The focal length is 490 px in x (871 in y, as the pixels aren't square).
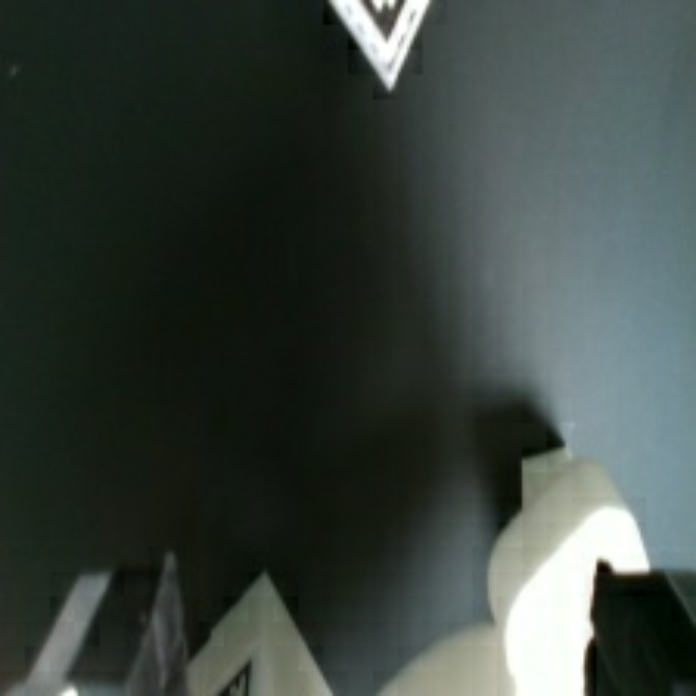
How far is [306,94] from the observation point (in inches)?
6.86

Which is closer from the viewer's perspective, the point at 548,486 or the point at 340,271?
the point at 548,486

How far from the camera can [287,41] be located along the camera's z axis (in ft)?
0.558

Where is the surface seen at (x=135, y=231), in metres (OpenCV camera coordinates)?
(-0.080, -0.023, 0.180)

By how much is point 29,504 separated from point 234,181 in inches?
4.54

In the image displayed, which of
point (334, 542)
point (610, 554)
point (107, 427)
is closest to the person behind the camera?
point (610, 554)

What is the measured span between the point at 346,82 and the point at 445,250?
0.053 m

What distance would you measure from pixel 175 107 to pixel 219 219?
1.02 inches

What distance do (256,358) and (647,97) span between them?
6.27 inches

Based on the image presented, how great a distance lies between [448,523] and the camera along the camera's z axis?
0.220 meters

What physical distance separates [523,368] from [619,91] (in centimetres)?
6.9

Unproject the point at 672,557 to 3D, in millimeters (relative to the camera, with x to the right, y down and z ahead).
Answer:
(152, 58, 234)

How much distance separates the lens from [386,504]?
0.705 feet

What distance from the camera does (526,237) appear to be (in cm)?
19.3

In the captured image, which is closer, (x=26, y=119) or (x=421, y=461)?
(x=26, y=119)

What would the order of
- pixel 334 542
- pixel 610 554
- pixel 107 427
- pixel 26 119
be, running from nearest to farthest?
1. pixel 610 554
2. pixel 26 119
3. pixel 107 427
4. pixel 334 542

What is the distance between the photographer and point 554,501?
0.120 m

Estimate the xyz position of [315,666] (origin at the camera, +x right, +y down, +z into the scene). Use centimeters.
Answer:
(-1.8, 8.5, 22.9)

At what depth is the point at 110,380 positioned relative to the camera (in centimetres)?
19.2

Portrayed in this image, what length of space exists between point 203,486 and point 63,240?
74mm

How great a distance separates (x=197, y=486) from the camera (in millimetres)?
205

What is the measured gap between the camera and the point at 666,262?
200 mm
